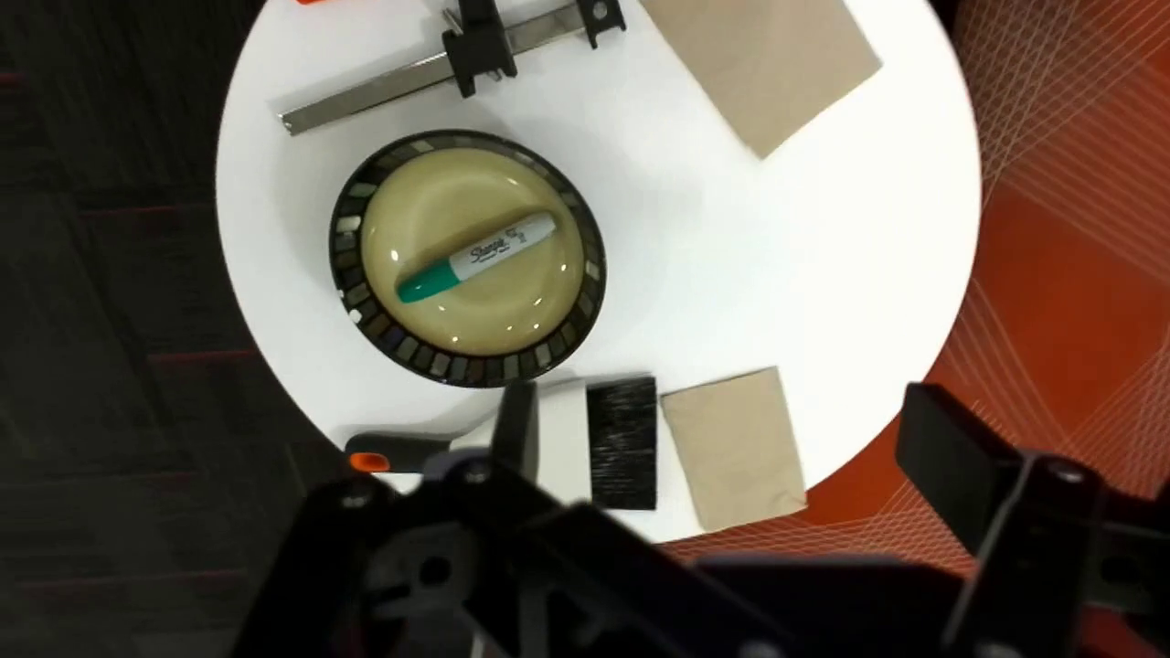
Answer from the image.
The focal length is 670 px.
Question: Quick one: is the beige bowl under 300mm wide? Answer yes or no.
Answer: yes

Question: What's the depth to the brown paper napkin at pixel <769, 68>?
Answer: 480mm

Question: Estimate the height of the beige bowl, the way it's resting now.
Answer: 52mm

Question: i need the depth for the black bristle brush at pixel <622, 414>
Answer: 610mm

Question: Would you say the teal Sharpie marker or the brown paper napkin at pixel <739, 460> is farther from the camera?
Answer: the brown paper napkin

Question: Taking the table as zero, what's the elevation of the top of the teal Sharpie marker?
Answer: 31mm

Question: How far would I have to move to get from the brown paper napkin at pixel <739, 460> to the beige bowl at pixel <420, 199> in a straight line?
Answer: 377mm

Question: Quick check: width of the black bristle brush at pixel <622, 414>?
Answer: 63mm

